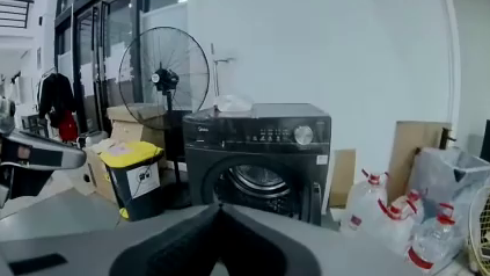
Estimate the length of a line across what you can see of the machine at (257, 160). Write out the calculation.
True span ≈ 59.5 cm
Opposite edges: (185, 155), (329, 165)
Span in the image = √((329 − 185)² + (165 − 155)²) = 144 px
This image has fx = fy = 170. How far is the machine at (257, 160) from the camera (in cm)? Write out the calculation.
Distance from the camera = focal length × true span / span in the image = 170 × 59.5 / 144 = 70.2 cm
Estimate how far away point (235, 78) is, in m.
1.411
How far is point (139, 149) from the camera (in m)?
1.224
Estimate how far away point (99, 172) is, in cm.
136.6
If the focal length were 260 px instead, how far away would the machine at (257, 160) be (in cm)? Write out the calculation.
Distance from the camera = focal length × true span / span in the image = 260 × 59.5 / 144 = 107.4 cm
